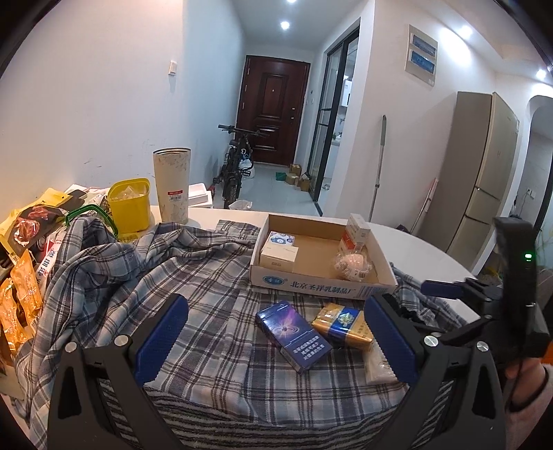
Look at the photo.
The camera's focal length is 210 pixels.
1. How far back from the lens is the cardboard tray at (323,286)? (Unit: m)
Estimated at 0.311 metres.
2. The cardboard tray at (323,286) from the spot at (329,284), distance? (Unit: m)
Roughly 0.011 metres in a straight line.
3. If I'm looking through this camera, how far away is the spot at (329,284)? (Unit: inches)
Somewhere near 12.1 inches.
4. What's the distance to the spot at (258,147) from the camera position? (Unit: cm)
Its depth is about 393.9 centimetres.
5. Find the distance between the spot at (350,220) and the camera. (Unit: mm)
392 millimetres from the camera.
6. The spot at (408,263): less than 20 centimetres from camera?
Nope
